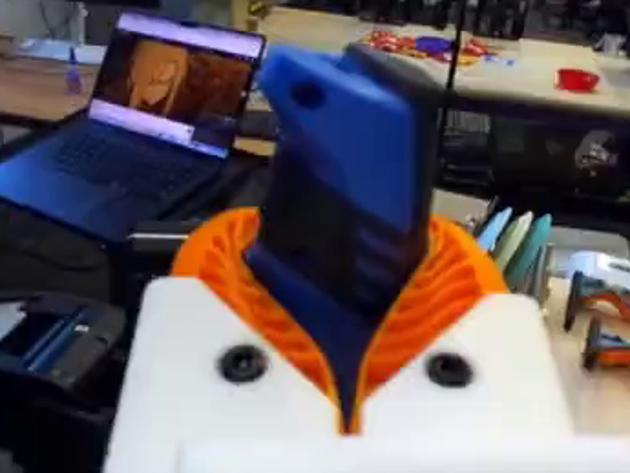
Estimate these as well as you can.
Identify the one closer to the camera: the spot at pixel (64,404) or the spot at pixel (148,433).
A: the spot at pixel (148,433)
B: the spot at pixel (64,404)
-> A: the spot at pixel (148,433)
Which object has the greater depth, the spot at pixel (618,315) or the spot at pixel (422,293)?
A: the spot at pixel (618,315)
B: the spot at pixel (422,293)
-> A: the spot at pixel (618,315)
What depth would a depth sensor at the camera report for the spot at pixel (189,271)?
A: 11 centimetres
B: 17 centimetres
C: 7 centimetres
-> B: 17 centimetres
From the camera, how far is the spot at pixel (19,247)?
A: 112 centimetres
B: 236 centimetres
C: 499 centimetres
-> B: 236 centimetres
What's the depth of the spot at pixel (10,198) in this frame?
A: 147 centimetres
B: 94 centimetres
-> B: 94 centimetres
